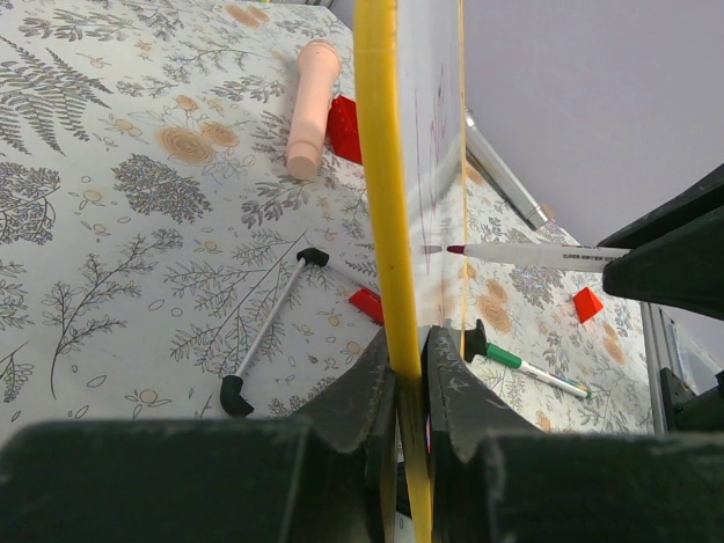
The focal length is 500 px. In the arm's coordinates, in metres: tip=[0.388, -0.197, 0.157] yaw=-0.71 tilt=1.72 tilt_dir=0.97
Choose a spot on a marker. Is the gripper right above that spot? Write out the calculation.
Marker: at (573, 258)
Going straight down, the gripper lands at: (226, 521)
Offset right in the image: about 0.055 m
Offset up in the image: about 0.048 m
Image right, in the arm's axes = (cos(yaw), sin(yaw)) = (cos(-0.71), sin(-0.71)) = (0.758, -0.652)
Image up, in the arm's axes = (-sin(yaw), cos(yaw)) = (0.652, 0.758)
Move = offset right * image right + offset up * image up = 0.055 * (0.758, -0.652) + 0.048 * (0.652, 0.758) = (0.073, 0.001) m
New position = tip + move = (0.388, -0.197) + (0.073, 0.001) = (0.461, -0.196) m
Distance to move = sqrt(0.073^2 + 0.001^2) = 0.073 m
Lined up (within 0.02 m)? 0.073 >= 0.02, so no
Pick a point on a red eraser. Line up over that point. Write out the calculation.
Red eraser: at (342, 115)
Going straight down, the gripper lands at: (226, 521)
Offset right in the image: about -0.013 m (measured parallel to the ground, though from here the point appears right of the landing spot)
Offset up in the image: about 0.394 m
Image right, in the arm's axes = (cos(yaw), sin(yaw)) = (cos(-0.71), sin(-0.71)) = (0.758, -0.652)
Image up, in the arm's axes = (-sin(yaw), cos(yaw)) = (0.652, 0.758)
Move = offset right * image right + offset up * image up = -0.013 * (0.758, -0.652) + 0.394 * (0.652, 0.758) = (0.247, 0.307) m
New position = tip + move = (0.388, -0.197) + (0.247, 0.307) = (0.635, 0.110) m
Distance to move = sqrt(0.247^2 + 0.307^2) = 0.394 m
Lined up before the move (within 0.02 m)? 0.394 >= 0.02, so no
